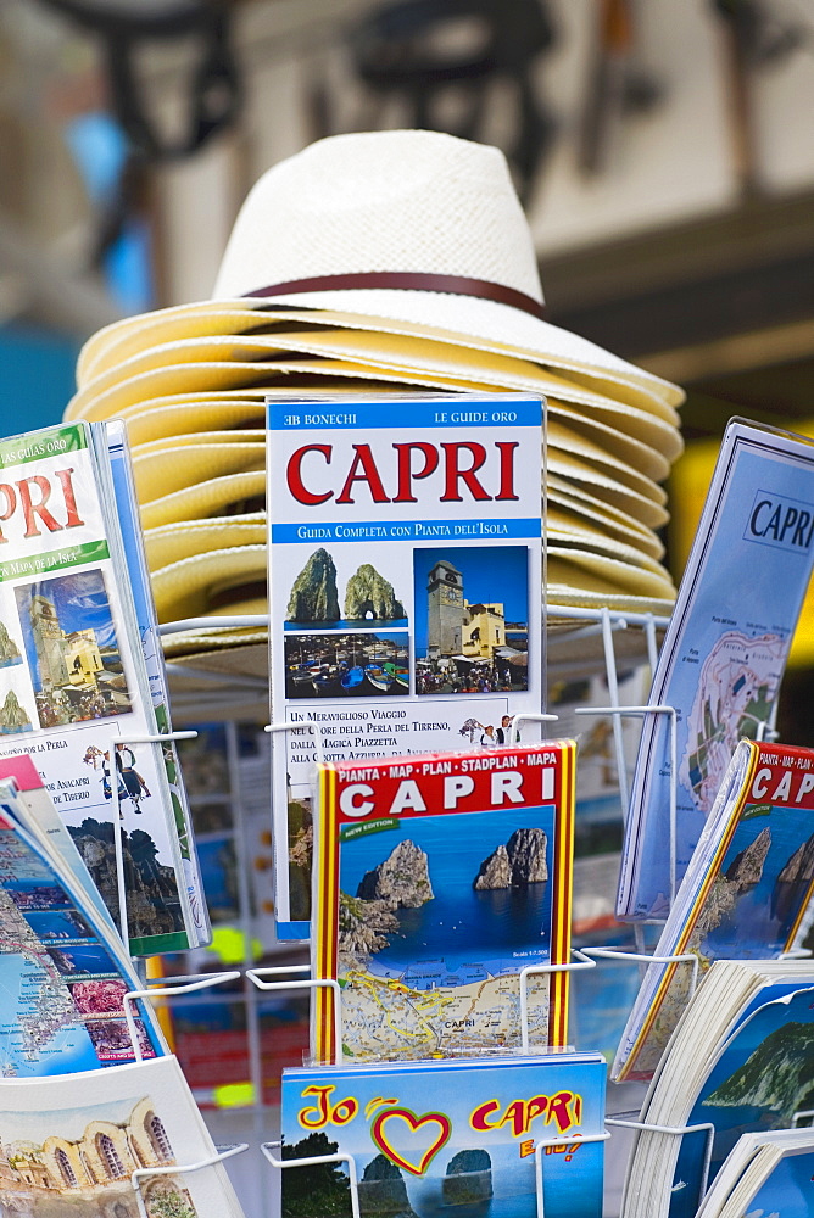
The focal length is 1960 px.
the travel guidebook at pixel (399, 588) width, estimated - 12cm
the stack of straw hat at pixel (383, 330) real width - 32cm
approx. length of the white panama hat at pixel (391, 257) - 34cm
